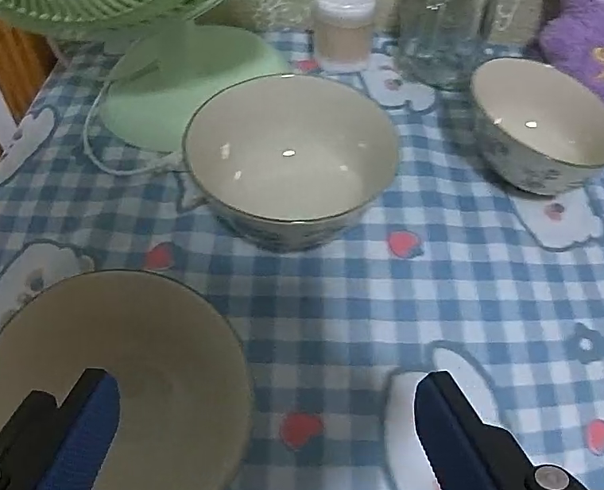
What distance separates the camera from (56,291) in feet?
0.687

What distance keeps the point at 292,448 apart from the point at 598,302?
0.233 metres

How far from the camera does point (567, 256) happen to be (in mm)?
325

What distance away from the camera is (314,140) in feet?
1.064

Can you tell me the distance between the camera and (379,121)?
29.5 cm

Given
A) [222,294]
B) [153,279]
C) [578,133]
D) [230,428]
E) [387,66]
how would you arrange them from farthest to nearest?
[387,66]
[578,133]
[222,294]
[153,279]
[230,428]

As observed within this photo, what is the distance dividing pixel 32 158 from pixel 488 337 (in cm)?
37.2

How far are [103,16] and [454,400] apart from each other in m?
0.264

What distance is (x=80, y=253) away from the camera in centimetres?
30.8

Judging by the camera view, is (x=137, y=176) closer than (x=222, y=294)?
No

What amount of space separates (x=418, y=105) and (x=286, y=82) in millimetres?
147

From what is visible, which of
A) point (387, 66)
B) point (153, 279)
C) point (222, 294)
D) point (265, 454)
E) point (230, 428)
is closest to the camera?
point (230, 428)

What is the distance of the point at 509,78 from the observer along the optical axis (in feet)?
1.154

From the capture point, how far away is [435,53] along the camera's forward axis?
39.4 cm

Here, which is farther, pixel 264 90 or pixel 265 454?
pixel 264 90

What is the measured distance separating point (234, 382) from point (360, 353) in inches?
3.97

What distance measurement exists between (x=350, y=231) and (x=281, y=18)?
0.267 m

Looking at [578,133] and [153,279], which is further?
[578,133]

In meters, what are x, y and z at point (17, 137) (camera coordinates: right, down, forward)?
(-0.253, -0.098, 0.379)

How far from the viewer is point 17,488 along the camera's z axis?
65 mm

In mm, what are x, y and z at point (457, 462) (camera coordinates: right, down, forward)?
(32, 44, 89)

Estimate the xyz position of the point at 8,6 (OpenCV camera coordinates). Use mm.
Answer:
(-171, -143, 227)

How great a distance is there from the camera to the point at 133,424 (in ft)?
0.714
